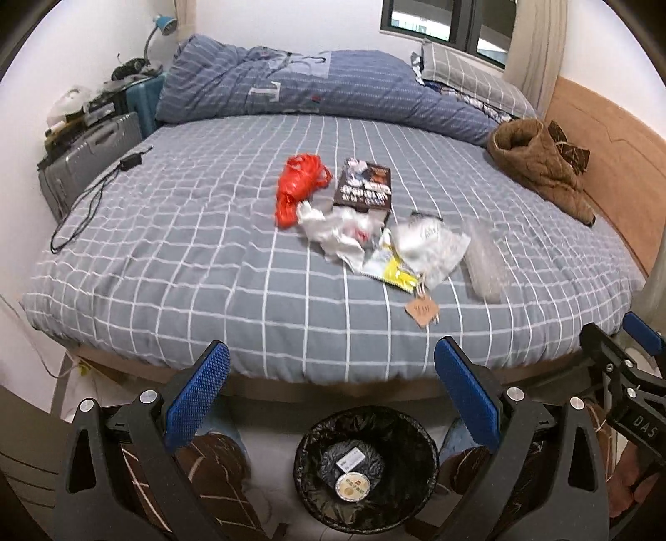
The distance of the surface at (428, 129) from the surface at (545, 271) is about 0.795m.
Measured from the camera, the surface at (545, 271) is 0.380m away.
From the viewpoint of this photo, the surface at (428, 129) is 0.899m away.
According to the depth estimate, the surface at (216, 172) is 0.503m from the camera.
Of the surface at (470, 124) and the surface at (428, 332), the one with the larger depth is the surface at (470, 124).
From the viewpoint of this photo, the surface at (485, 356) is 0.289m away.
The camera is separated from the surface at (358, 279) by 0.327m.
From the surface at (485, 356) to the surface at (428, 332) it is 0.100m.
